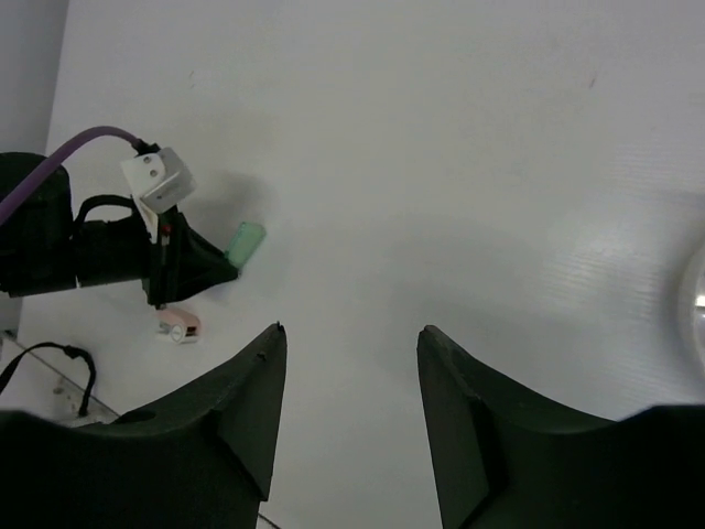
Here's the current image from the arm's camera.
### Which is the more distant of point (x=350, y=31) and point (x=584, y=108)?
That's point (x=350, y=31).

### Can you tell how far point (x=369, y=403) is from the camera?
16.3 in or so.

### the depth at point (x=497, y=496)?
Roughly 2.6 in.

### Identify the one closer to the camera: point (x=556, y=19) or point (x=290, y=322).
Point (x=556, y=19), I think.

